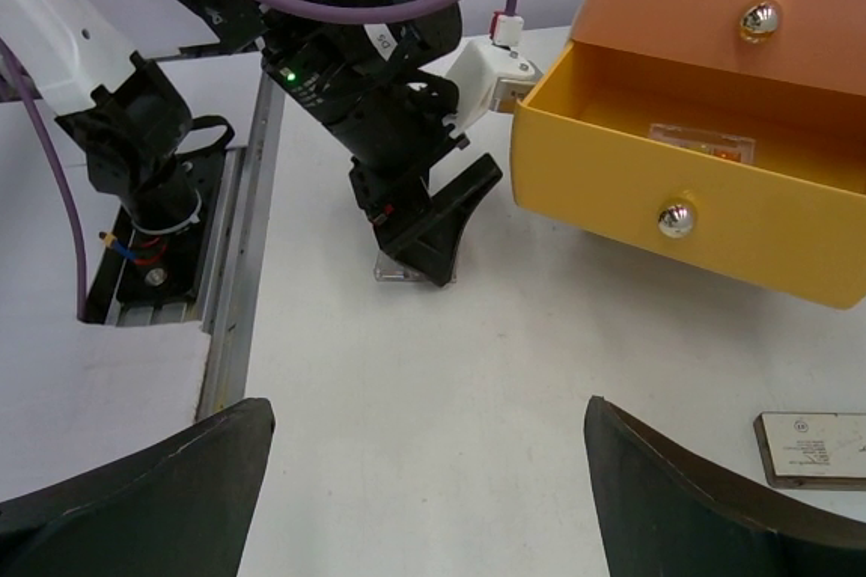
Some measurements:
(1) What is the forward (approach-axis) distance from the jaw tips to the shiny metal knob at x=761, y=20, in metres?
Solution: 0.259 metres
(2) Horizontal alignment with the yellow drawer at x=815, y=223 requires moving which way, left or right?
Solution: Right
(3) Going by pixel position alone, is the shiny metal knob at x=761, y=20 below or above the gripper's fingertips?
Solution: Above
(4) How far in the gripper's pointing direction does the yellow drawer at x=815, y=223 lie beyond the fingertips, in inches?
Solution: 6.7 inches
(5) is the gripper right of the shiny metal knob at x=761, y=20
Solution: No
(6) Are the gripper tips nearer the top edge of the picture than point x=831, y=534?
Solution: Yes
